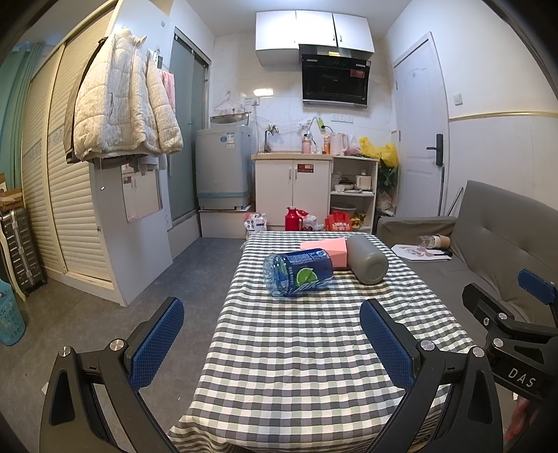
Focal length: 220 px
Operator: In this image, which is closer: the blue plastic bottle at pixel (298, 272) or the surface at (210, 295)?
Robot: the blue plastic bottle at pixel (298, 272)
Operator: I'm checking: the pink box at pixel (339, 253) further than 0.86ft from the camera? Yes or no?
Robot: yes
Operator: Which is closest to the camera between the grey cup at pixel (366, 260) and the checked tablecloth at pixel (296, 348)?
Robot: the checked tablecloth
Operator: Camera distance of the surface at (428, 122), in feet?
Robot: 4.1ft
